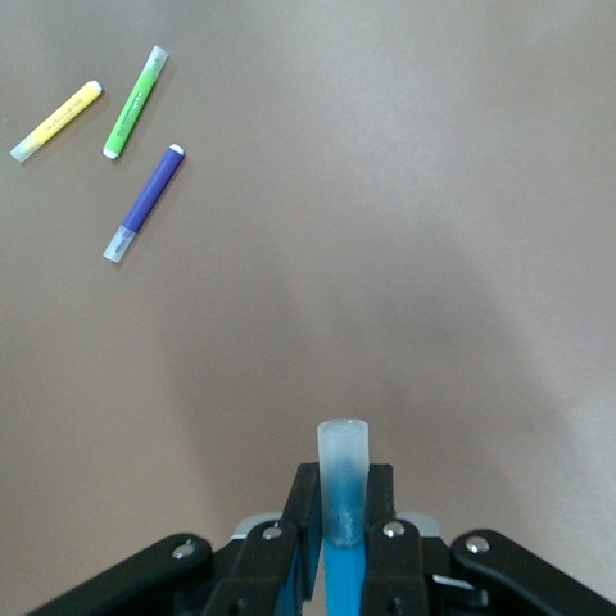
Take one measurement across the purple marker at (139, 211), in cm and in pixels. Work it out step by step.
Physical span ≈ 13.2 cm
Edges: (110, 260), (180, 146)
Span in the image = √((180 - 110)² + (260 - 146)²) = 134 px
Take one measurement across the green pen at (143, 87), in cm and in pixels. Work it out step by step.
Physical span ≈ 13.3 cm
Edges: (109, 156), (162, 50)
Span in the image = √((162 - 109)² + (156 - 50)²) = 119 px
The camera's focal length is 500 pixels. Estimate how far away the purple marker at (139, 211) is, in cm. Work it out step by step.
Depth = focal length · physical span / span in the image = 500 · 13.2 / 134 = 49.3 cm
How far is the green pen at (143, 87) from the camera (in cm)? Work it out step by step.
Depth = focal length · physical span / span in the image = 500 · 13.3 / 119 = 55.9 cm
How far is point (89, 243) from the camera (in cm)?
51.3
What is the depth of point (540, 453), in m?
0.337
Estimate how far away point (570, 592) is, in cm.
9.3
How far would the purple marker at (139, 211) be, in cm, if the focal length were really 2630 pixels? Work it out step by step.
Depth = focal length · physical span / span in the image = 2630 · 13.2 / 134 = 259.1 cm
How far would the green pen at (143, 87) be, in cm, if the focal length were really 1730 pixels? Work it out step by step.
Depth = focal length · physical span / span in the image = 1730 · 13.3 / 119 = 193.4 cm
